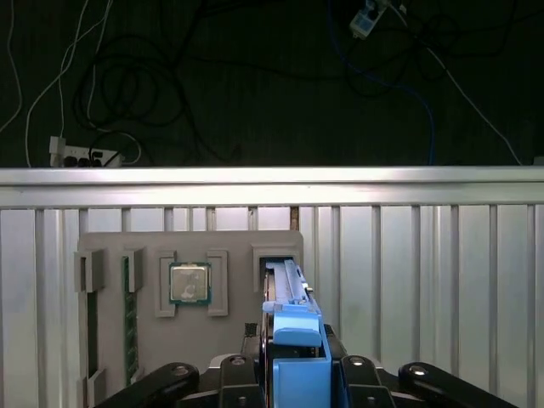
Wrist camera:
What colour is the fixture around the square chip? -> The fixture is grey.
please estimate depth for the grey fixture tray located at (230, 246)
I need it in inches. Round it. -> 12 in
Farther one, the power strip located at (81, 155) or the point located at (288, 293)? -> the power strip
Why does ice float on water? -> Ice floats because it is less dense than liquid water.
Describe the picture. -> A blue and black gripper reaches over a grey fixture holding a square chip on a ribbed metal surface, with cables and a power strip on the dark floor beyond.
